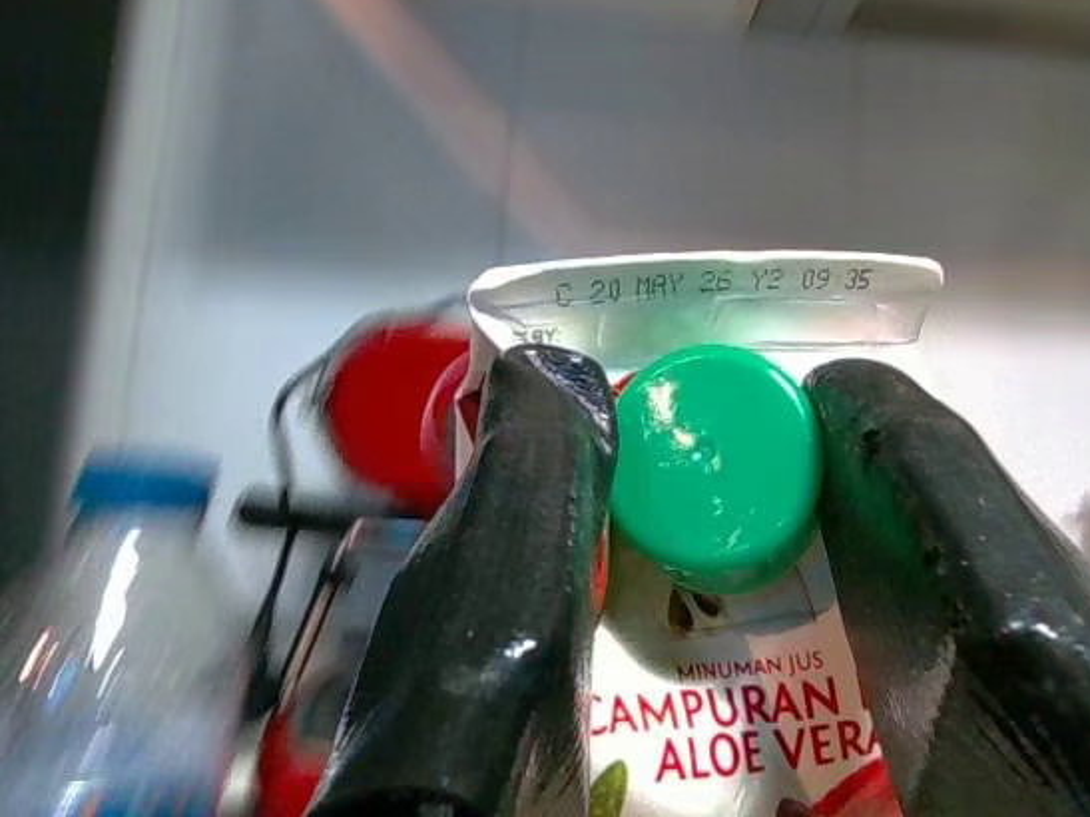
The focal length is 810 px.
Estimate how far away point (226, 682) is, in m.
0.208
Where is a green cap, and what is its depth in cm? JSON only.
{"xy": [714, 467], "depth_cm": 9.1}
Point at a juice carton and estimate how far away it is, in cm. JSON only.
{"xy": [722, 722], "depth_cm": 9.6}
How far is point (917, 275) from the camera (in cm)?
11.0
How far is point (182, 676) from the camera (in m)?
0.192
